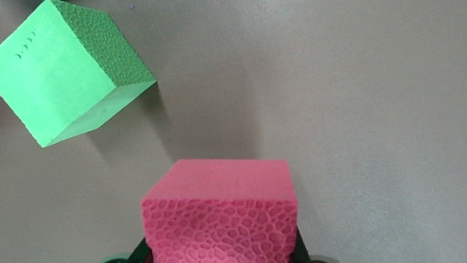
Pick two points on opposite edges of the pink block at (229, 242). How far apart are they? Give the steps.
Real span ≈ 5.8 cm
Edges: (148, 242), (294, 242)
Span in the image = 294 - 148 = 146 px
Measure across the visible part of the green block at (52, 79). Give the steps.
Real span ≈ 8.3 cm
Edges: (14, 111), (116, 27)
Span in the image = √((116 - 14)² + (111 - 27)²) = 132 px
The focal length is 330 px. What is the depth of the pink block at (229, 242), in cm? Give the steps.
Depth = focal length × real span / span in the image = 330 × 5.8 / 146 = 13.1 cm
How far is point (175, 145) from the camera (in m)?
0.245
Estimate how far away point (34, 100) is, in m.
0.189
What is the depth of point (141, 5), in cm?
22.7
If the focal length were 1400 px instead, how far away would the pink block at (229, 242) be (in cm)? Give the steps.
Depth = focal length × real span / span in the image = 1400 × 5.8 / 146 = 55.6 cm
